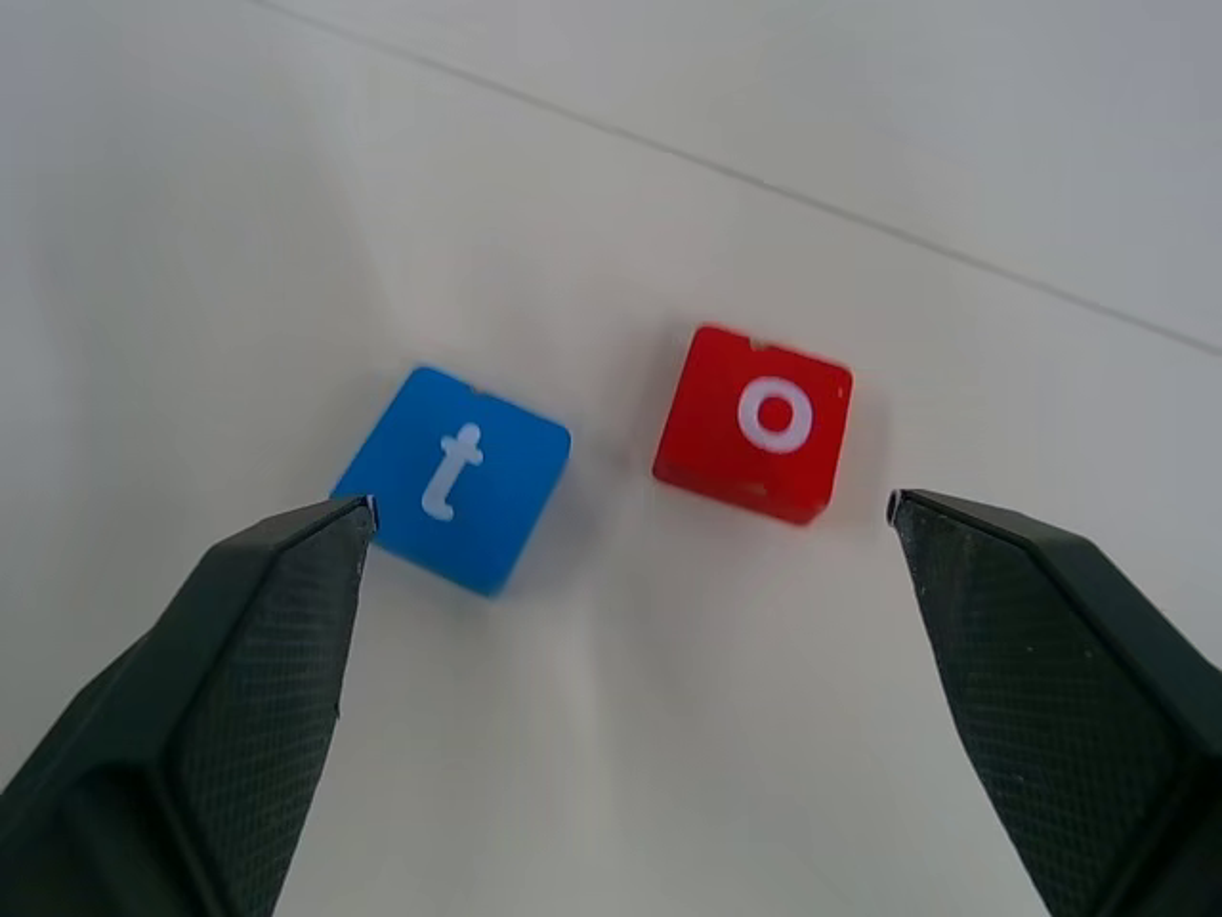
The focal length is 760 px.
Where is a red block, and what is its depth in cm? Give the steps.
Position in the image: (753, 434)
Opposite edges: (675, 400), (839, 451)
Size in pixels = √((839 - 675)² + (451 - 400)²) = 172 px
Physical size ≈ 3.5 cm
Distance = focal length × physical size / size in pixels = 760 × 3.5 / 172 = 15.5 cm
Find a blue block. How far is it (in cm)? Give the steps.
Position in the image: (461, 467)
Opposite edges: (370, 435), (538, 519)
Size in pixels = √((538 - 370)² + (519 - 435)²) = 188 px
Physical size ≈ 3.8 cm
Distance = focal length × physical size / size in pixels = 760 × 3.8 / 188 = 15.4 cm
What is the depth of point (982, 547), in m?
0.082
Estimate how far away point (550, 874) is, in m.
0.130
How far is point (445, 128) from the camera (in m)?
0.212
